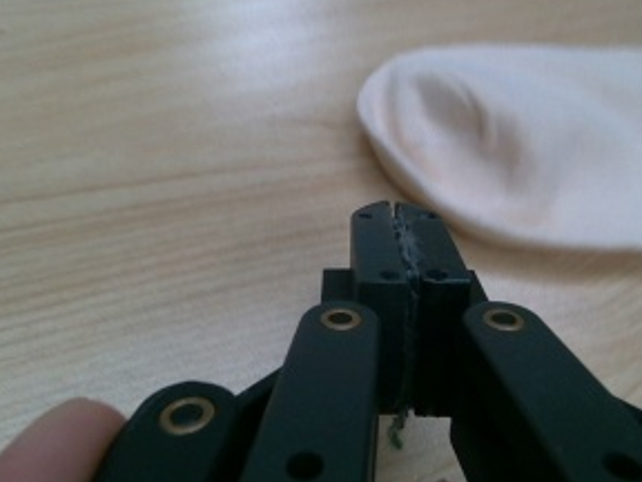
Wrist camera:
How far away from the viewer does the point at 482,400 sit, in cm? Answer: About 6.7 cm
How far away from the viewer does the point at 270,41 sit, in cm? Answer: About 15.6 cm
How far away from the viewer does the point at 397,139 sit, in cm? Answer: About 13.7 cm
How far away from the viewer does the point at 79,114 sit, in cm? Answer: About 13.6 cm
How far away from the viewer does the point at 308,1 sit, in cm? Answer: About 16.8 cm
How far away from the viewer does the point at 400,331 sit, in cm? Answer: About 7.9 cm
